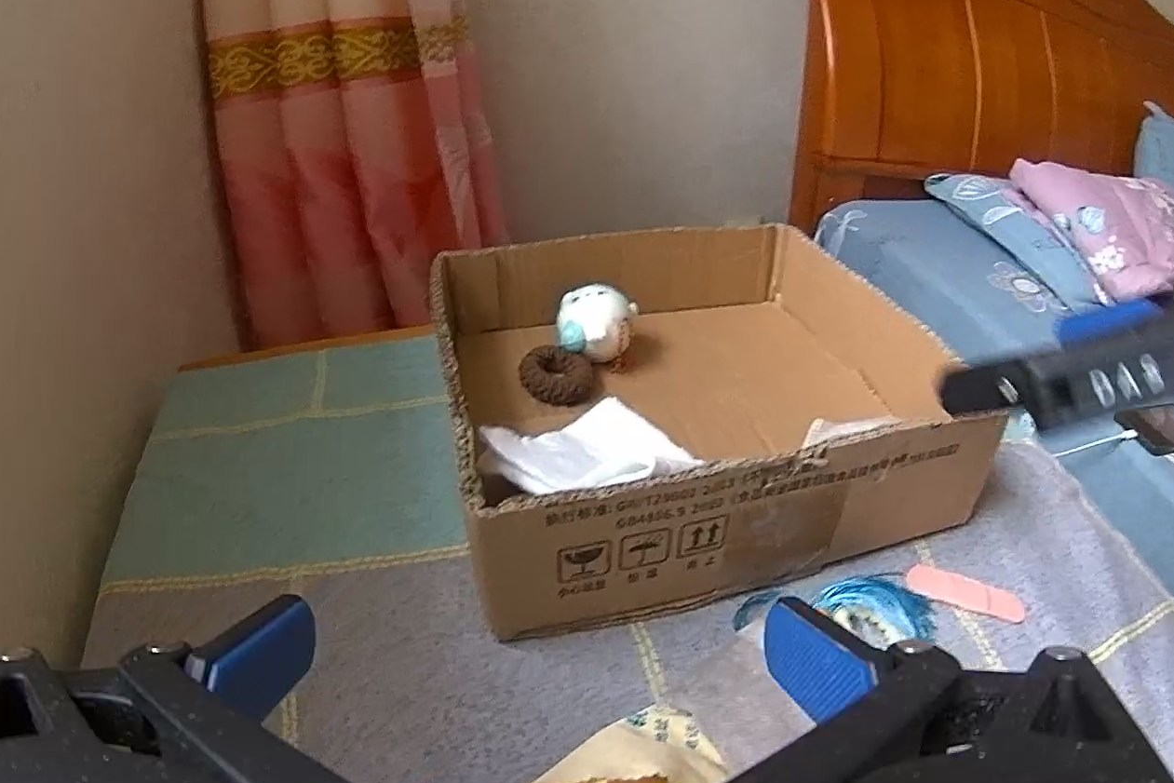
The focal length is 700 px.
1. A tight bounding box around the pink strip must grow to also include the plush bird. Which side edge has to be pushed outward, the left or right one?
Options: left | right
left
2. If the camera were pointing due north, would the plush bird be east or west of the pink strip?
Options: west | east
west
